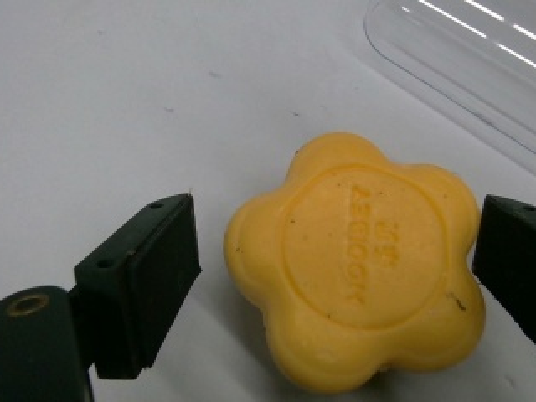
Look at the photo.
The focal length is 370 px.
- To pick up the flower-shaped yellow soap, how wide is it across? (in cm) Tell me briefly.
- The width of the flower-shaped yellow soap is 5.8 centimeters.
- What depth would a depth sensor at the camera report for the flower-shaped yellow soap? (in cm) Tell me briefly.
- The depth of the flower-shaped yellow soap is 8.2 centimeters.
